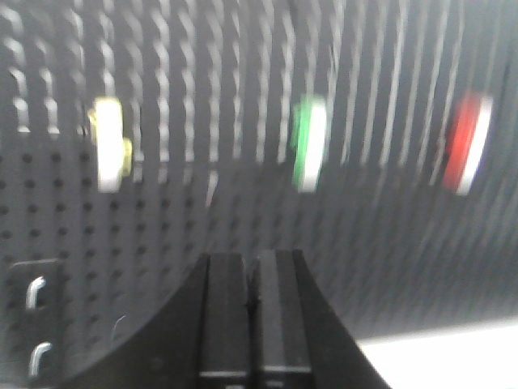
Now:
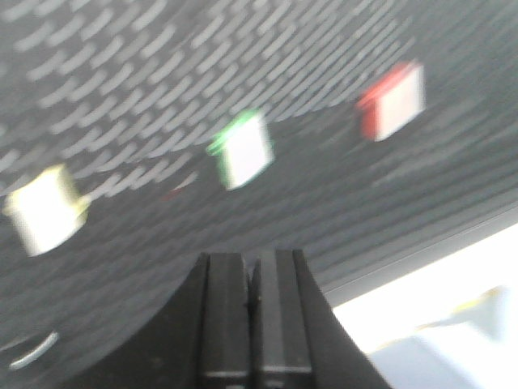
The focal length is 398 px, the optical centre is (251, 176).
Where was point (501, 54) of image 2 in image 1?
out of view
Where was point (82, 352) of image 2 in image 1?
[64, 305]
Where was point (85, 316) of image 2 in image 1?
[81, 268]
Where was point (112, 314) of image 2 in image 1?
[107, 276]
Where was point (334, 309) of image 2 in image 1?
hidden
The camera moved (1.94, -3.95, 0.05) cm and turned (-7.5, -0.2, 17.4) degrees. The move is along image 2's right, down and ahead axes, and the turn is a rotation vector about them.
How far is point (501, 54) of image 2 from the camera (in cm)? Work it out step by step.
Same point in image 1: out of view, so can't triangulate
Estimated depth ≈ 34.5 cm
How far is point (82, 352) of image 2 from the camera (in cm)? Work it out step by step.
Same point in image 1: (64, 305)
Lens distortion: small
With the camera's turn undone = (64, 305) rotated by (7.5, 0.2, -17.4) degrees = (111, 297)
Parallax in y = 297 - 352 = -55 px
Pixels from centre = 297 - 176 = 121 px
Depth = (focal length × move down - pixels from centre × move ahead) / parallax = (398 × (-3.95) - 121 × 0.05) / (-55) = (-1572.1 - 6.05) / (-55) = -1578.15 / (-55) = 28.7 cm
